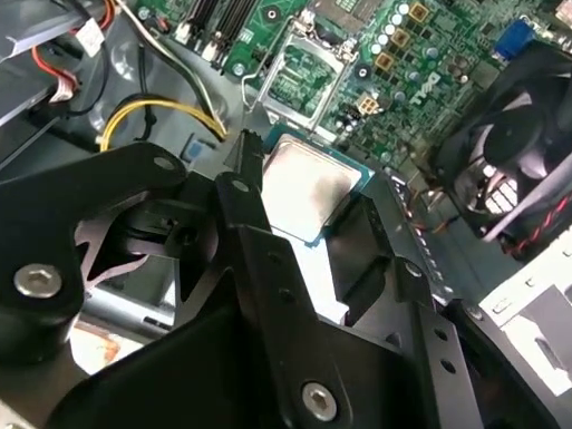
From where the camera is, is pixel x=119, y=128 the more distant one compared to pixel x=201, y=285?
(1) Yes (2) No
Answer: 1
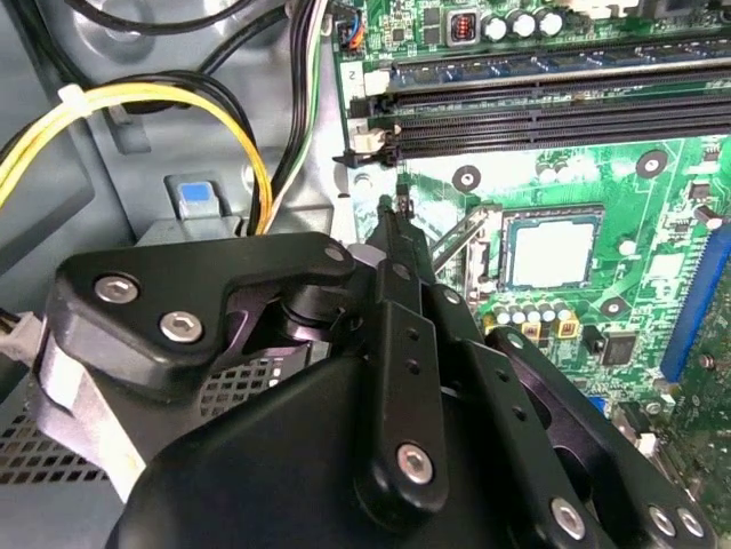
From where the camera is, is pixel x=483, y=112 the more distant one compared to pixel x=514, y=500?
(1) No (2) Yes
Answer: 2
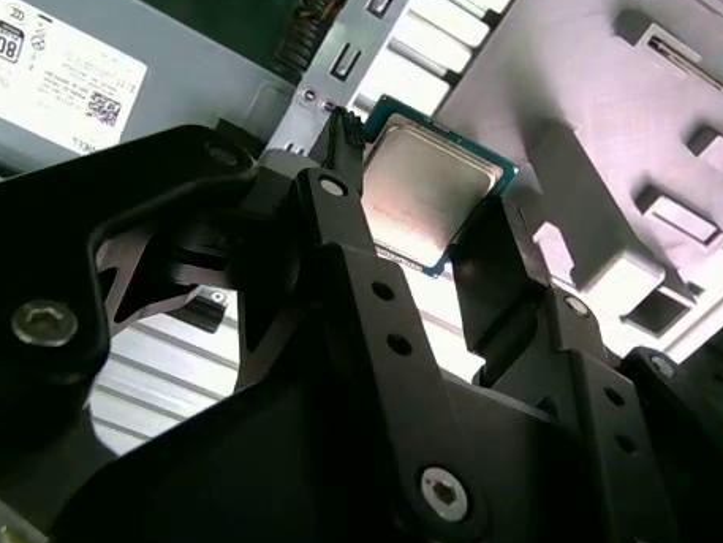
From where the camera is, is pixel x=293, y=469 the more distant one compared to pixel x=492, y=271?
(1) Yes (2) No
Answer: 2
